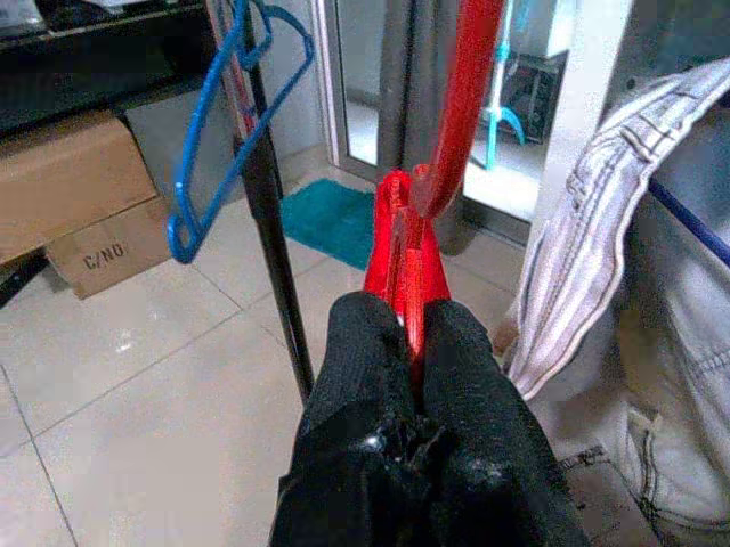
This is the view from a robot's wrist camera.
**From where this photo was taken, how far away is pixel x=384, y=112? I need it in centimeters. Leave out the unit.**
115.8

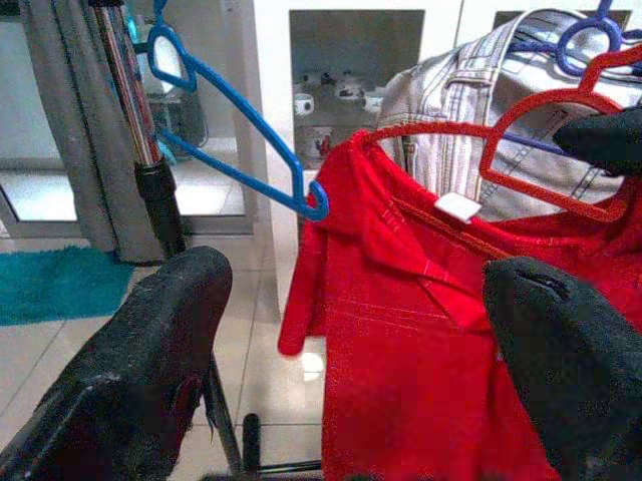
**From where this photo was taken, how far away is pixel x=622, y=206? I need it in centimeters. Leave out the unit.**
22.2

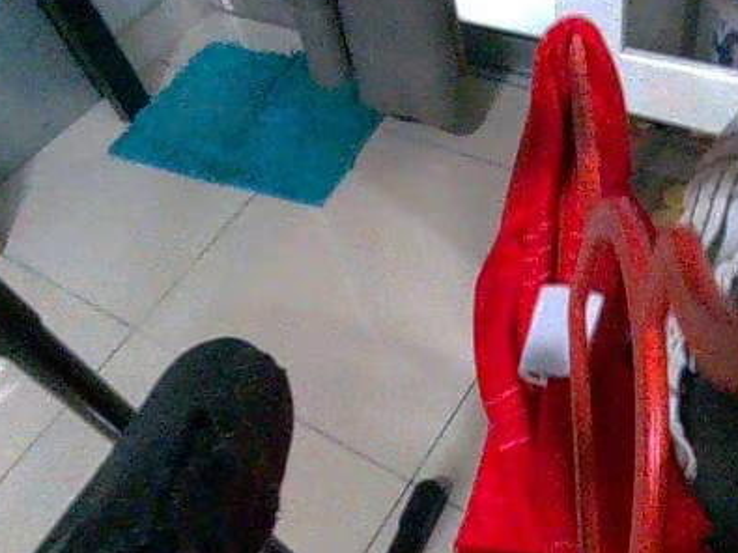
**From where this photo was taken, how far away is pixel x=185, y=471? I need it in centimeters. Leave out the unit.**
7.2

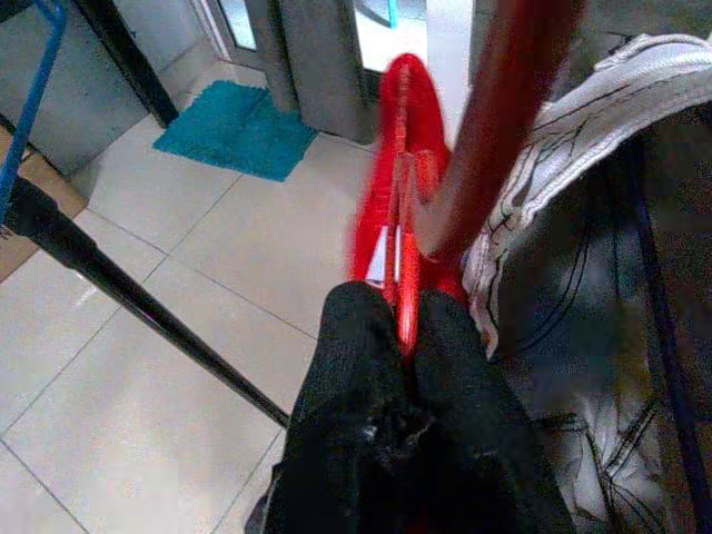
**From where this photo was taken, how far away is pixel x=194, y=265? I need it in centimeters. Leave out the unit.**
111.4

